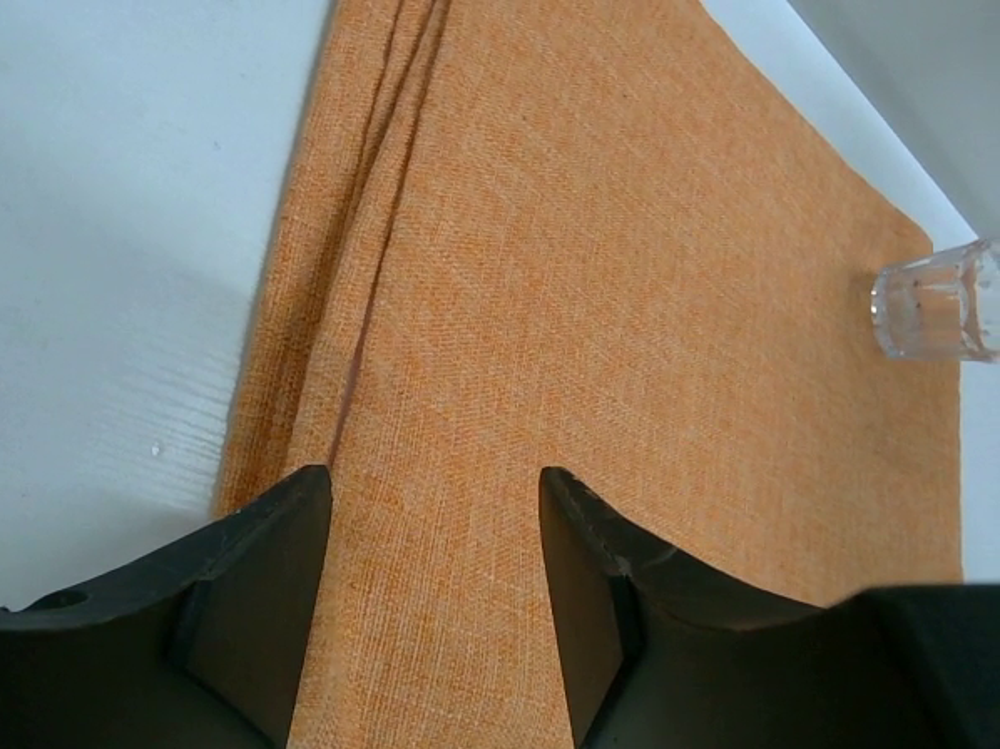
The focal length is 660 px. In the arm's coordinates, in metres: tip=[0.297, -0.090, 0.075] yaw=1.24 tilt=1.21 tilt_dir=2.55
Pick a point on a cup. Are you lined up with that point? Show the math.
Cup: at (938, 301)
Going straight down, the gripper lands at: (352, 501)
Error right in the picture ≈ 0.367 m
Error up in the picture ≈ 0.139 m
Picture right, in the arm's axes = (cos(yaw), sin(yaw)) = (cos(1.24), sin(1.24)) = (0.325, 0.946)
Picture up, in the arm's axes = (-sin(yaw), cos(yaw)) = (-0.946, 0.325)
Move = error right · picture right + error up · picture up = 0.367 · (0.325, 0.946) + 0.139 · (-0.946, 0.325) = (-0.012, 0.392) m
Target = tip + move = (0.297, -0.090) + (-0.012, 0.392) = (0.285, 0.302) m
Length of the move = √((-0.012)² + 0.392²) = 0.392 m
Lined up (within 0.02 m)? 0.392 ≥ 0.02, so no
